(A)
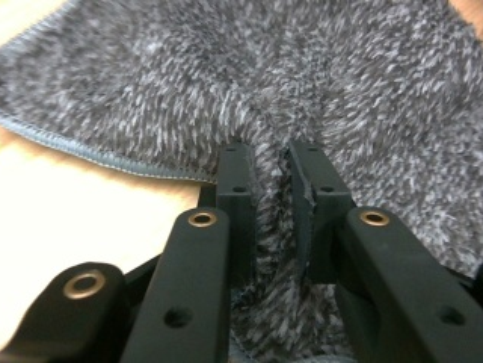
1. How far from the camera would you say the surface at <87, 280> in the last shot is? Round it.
6 centimetres
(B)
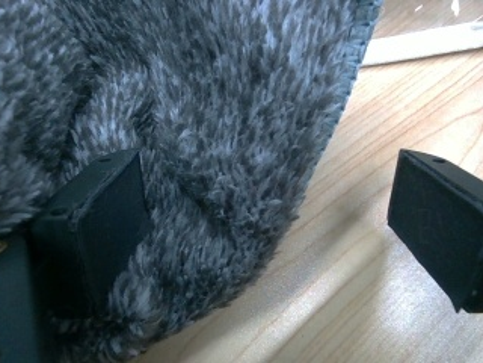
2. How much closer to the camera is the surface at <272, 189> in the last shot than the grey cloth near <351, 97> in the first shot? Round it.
7 centimetres
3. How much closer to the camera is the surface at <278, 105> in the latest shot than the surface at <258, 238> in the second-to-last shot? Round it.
3 centimetres
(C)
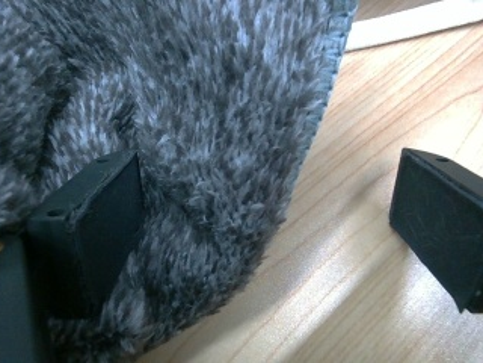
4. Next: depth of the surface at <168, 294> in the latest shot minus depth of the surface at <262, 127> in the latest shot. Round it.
2 centimetres
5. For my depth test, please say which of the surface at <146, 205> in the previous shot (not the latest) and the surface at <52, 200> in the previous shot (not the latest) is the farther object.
the surface at <146, 205> in the previous shot (not the latest)
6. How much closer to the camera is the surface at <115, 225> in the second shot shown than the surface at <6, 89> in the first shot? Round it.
5 centimetres
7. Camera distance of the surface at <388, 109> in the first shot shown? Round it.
14 centimetres
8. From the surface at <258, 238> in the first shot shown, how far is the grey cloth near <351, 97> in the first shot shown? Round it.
8 centimetres
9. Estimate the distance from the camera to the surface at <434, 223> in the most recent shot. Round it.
8 centimetres
